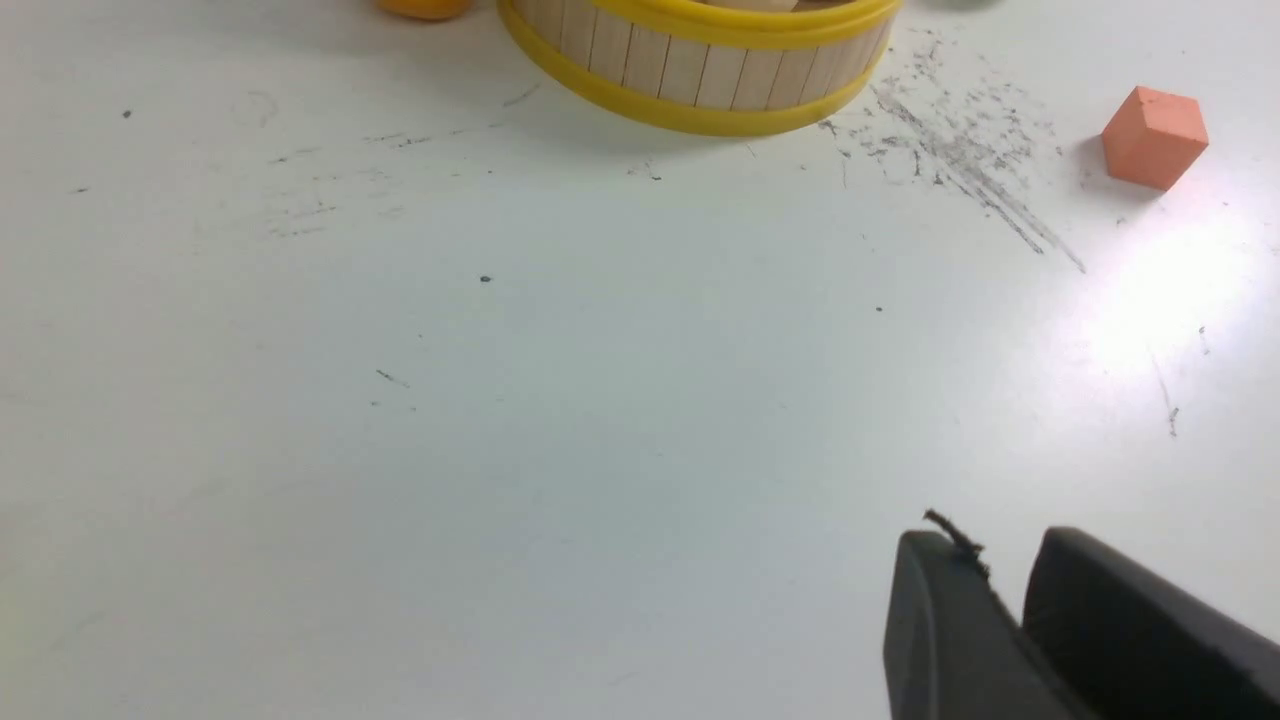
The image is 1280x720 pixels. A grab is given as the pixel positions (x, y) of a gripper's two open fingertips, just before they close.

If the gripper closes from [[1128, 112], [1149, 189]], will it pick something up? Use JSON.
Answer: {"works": true}

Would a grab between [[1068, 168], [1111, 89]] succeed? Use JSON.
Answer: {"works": false, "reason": "slips"}

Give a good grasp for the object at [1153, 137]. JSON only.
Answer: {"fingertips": [[1104, 101], [1174, 204]]}

